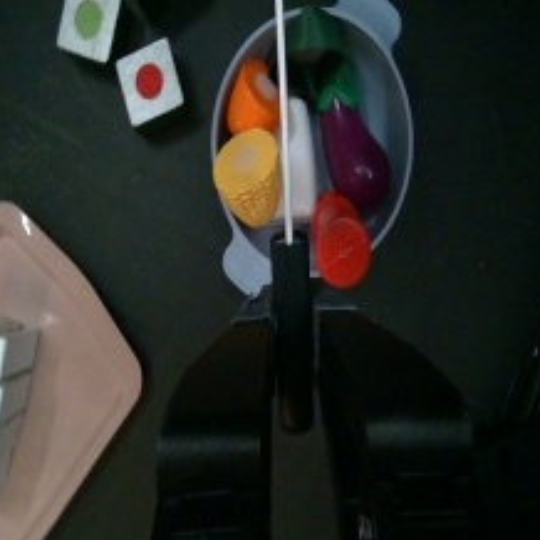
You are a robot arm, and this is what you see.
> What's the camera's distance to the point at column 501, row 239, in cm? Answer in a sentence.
The camera is 28.1 cm from the point at column 501, row 239.
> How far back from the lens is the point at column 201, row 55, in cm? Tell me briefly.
Roughly 28.2 cm.
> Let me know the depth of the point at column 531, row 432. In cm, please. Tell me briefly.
Somewhere near 26.1 cm.
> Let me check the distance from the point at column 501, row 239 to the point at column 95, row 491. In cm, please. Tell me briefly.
Around 33.3 cm, point to point.
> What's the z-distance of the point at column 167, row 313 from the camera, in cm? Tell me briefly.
Roughly 28.9 cm.
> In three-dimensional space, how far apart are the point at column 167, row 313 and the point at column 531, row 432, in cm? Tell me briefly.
About 26.1 cm apart.
